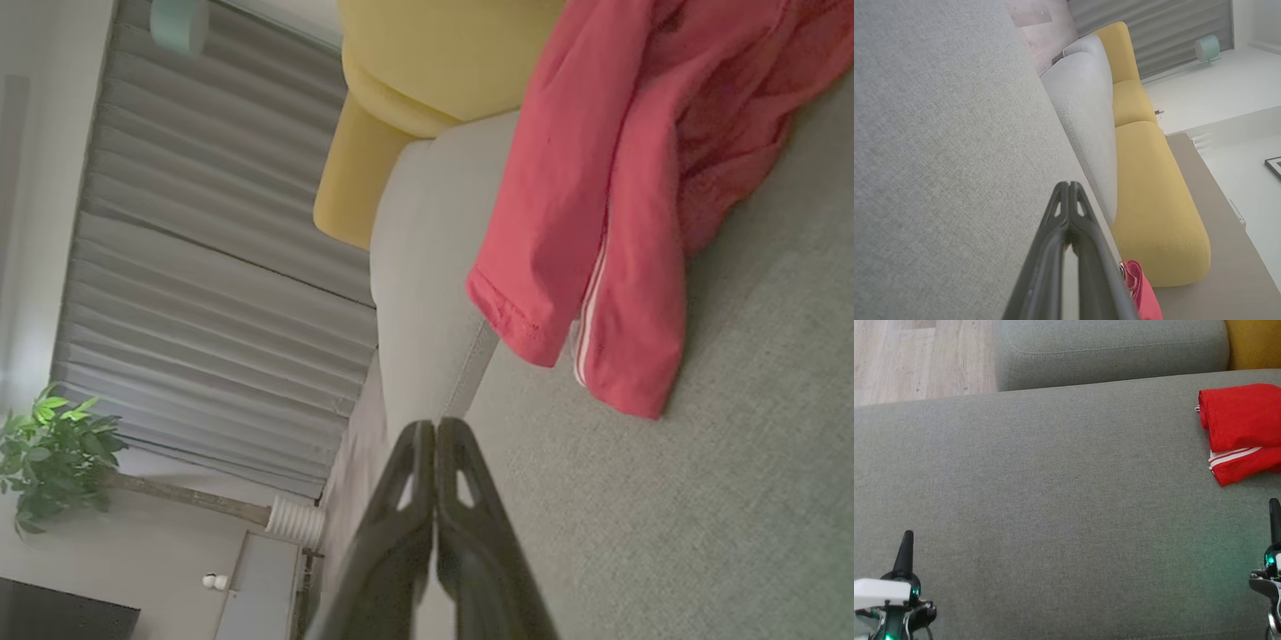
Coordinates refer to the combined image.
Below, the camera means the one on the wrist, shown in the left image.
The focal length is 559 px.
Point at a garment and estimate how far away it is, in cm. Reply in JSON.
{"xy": [643, 154], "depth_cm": 19.6}
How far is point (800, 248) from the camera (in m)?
0.18
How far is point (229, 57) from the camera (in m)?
3.28
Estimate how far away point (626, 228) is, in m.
0.21
